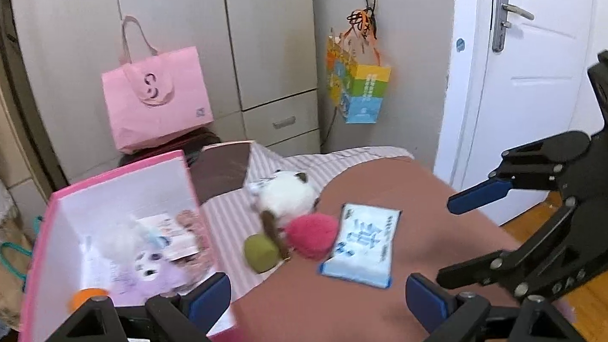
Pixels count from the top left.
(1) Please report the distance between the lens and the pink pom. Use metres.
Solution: 0.379 m.
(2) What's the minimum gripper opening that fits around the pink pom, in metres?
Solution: 0.059 m.
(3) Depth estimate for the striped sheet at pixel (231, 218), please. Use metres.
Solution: 0.450 m.
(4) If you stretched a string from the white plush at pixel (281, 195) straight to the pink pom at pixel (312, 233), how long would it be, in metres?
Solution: 0.062 m.
